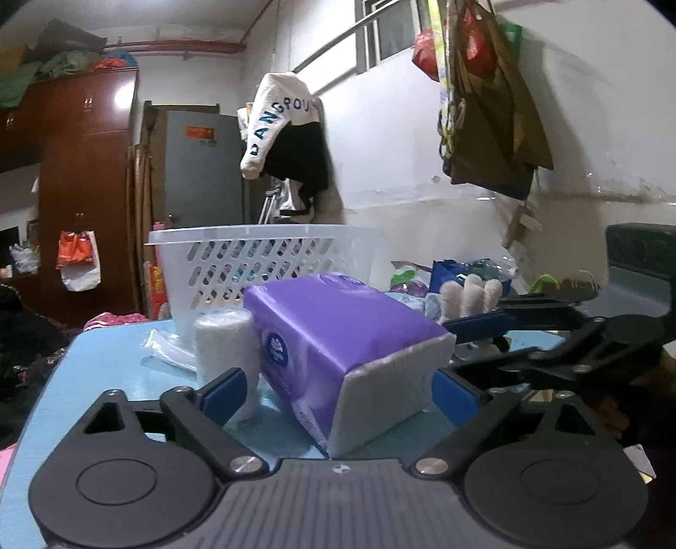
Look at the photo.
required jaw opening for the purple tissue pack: 4.2 inches
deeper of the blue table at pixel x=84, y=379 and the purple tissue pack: The blue table
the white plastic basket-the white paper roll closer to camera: The white paper roll
